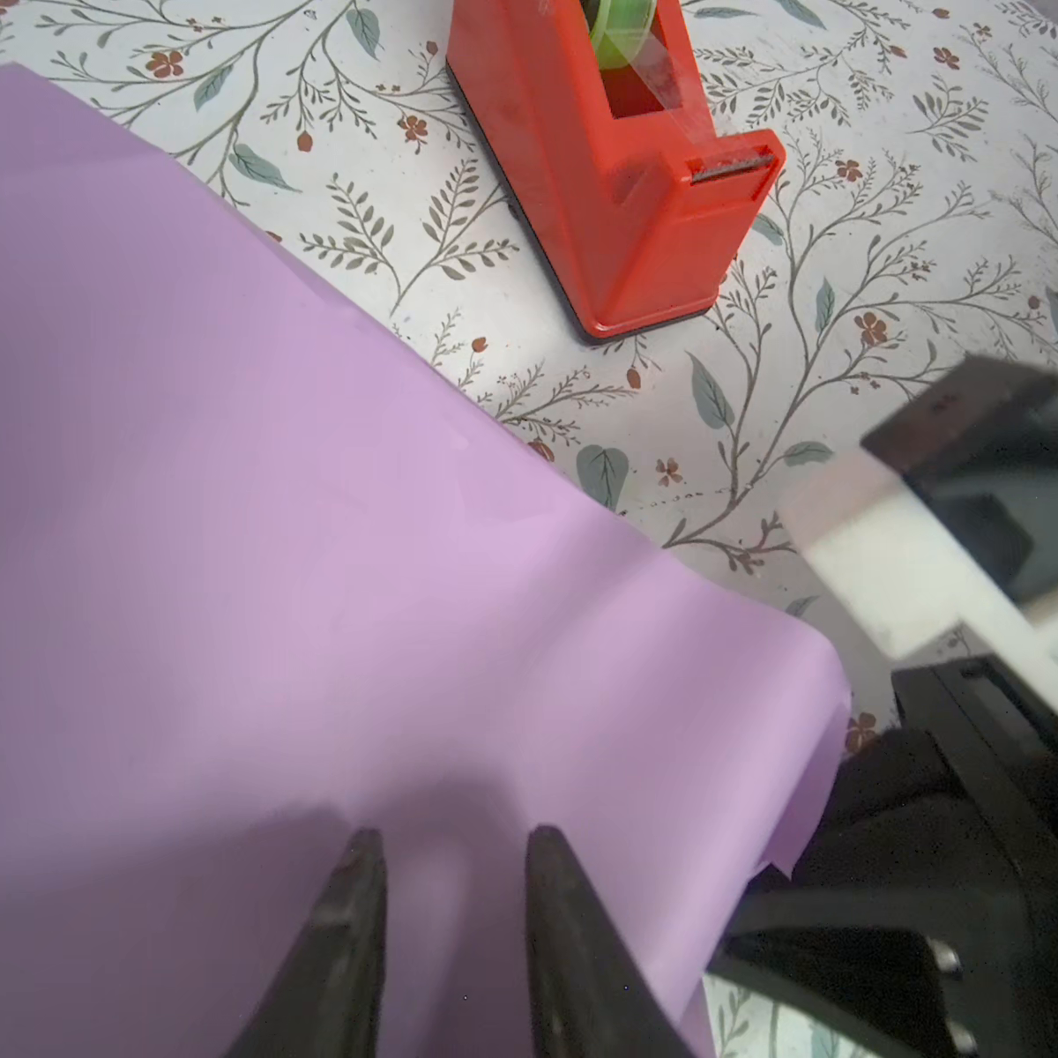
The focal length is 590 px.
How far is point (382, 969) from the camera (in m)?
0.086
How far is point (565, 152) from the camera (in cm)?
21.0
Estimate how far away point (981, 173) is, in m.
0.297
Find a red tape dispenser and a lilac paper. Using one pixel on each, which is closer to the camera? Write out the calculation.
Red tape dispenser: pixel (640, 192), depth ≈ 18.9 cm
Lilac paper: pixel (129, 589), depth ≈ 10.4 cm
Depths: 10.4 < 18.9
Closer to the camera: lilac paper
